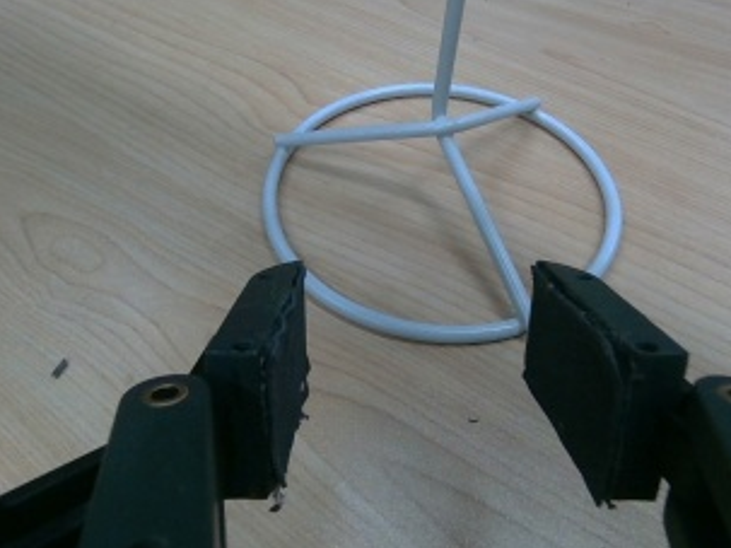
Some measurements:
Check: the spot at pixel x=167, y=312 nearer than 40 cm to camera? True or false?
true
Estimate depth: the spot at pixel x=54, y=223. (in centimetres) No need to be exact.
20 cm from the camera.
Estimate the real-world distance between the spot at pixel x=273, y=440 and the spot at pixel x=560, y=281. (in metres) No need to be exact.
0.05 m or so.
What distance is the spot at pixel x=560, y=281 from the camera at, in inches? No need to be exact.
Close to 4 in.
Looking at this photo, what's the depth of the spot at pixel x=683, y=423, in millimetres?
68 mm from the camera.
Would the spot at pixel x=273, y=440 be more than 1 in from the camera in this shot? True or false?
true
